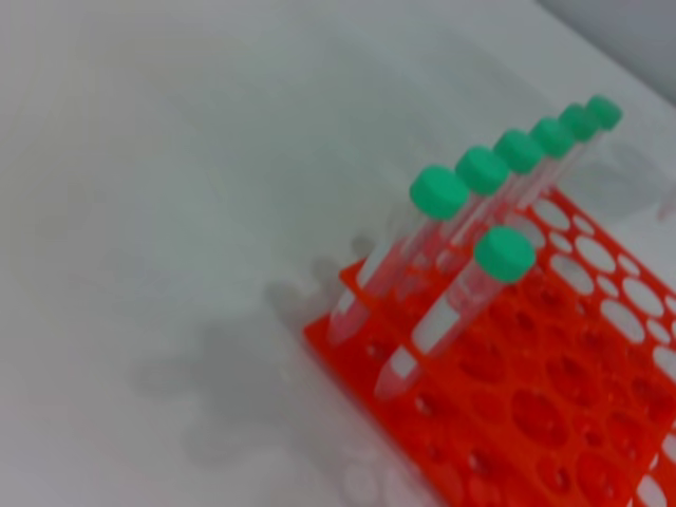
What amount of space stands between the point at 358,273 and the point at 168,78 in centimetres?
21.3

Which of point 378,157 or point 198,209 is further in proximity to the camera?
point 378,157

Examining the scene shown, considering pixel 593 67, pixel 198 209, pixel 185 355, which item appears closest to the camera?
pixel 185 355

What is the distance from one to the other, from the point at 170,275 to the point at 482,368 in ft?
0.502

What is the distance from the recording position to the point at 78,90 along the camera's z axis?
372 millimetres

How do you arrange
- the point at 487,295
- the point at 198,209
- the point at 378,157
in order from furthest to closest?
the point at 378,157
the point at 198,209
the point at 487,295

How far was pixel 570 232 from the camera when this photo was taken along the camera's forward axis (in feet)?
1.288

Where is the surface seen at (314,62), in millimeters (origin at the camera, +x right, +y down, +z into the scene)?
(-13, -152, 507)

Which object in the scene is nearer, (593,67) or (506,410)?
(506,410)

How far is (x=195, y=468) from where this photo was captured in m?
0.252

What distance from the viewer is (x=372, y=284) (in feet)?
0.906

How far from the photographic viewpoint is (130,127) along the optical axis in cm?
36.9

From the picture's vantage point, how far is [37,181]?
0.316 metres

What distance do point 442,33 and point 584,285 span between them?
1.213ft

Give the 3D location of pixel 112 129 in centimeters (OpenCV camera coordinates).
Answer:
(-12.2, -7.1, 36.2)

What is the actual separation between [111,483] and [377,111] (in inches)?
13.68

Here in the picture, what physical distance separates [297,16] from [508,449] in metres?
0.416

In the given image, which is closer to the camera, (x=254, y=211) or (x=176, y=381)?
(x=176, y=381)

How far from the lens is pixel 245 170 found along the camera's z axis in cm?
38.5

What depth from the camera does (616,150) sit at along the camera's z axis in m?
0.644

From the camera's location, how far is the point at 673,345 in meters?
0.363

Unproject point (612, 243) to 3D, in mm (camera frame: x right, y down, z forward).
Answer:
(174, -8, 402)

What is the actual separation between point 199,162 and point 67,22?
13.4 centimetres
